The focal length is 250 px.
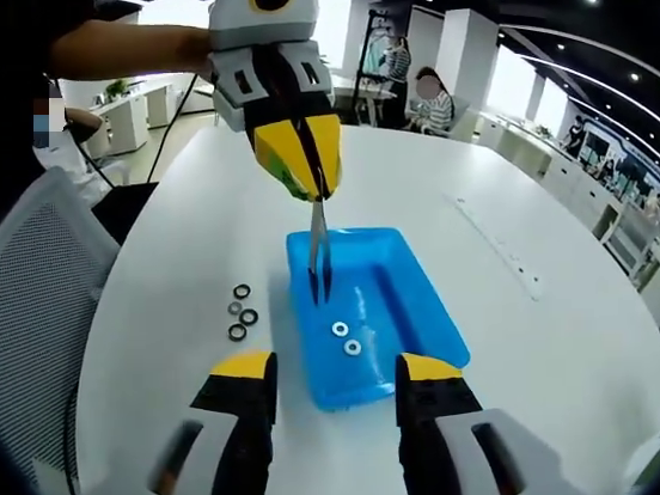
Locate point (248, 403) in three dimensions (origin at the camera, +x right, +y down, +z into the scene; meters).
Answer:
(-0.027, 0.051, 0.069)

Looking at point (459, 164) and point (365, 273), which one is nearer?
point (365, 273)

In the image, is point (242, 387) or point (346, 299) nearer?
point (242, 387)

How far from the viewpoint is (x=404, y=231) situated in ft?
1.194

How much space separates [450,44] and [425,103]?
8.038ft

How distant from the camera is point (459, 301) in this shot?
0.271 meters

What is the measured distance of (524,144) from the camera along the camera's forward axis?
2.189m

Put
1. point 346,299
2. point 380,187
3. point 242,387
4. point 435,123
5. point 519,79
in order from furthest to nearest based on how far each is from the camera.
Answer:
point 519,79 > point 435,123 > point 380,187 > point 346,299 > point 242,387

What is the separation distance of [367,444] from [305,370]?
0.084m

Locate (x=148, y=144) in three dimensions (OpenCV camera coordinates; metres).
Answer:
(-2.436, -1.357, 2.535)

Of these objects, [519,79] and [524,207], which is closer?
[524,207]

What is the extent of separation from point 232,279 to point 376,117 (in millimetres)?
2374

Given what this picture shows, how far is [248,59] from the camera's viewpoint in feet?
0.425

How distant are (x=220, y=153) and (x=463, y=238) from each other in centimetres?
53.2

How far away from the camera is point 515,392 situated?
178mm

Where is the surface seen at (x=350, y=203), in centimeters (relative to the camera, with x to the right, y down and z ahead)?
(3.3, -7.0, 40.2)

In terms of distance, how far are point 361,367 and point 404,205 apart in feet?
0.984

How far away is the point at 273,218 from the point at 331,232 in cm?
12.8

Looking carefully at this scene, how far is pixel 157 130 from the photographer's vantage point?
9.768ft

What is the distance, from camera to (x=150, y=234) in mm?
297

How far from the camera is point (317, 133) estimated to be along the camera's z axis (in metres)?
0.130

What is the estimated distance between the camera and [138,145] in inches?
94.02

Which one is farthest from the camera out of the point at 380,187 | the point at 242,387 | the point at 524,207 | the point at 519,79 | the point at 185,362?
the point at 519,79
